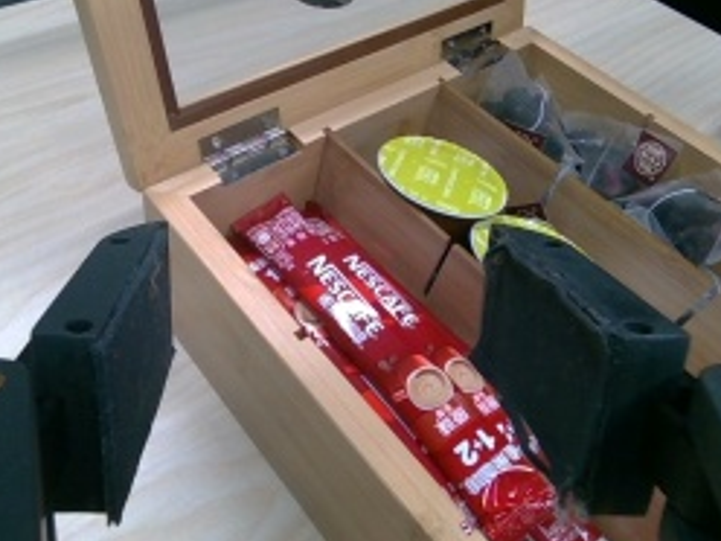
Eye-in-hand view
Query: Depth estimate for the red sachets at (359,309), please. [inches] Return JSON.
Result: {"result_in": 8.9}
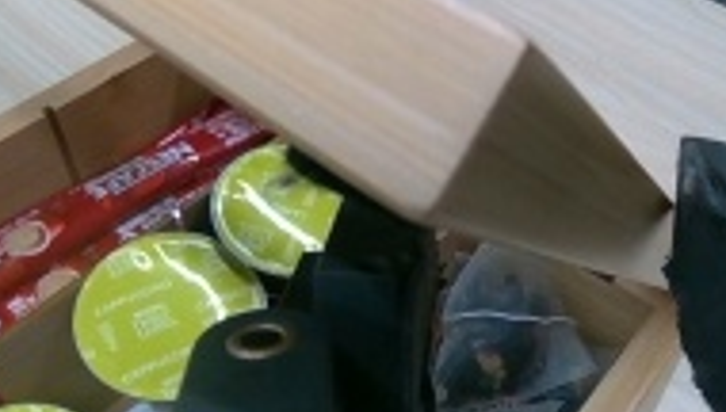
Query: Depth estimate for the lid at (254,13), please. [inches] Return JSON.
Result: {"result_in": 2.3}
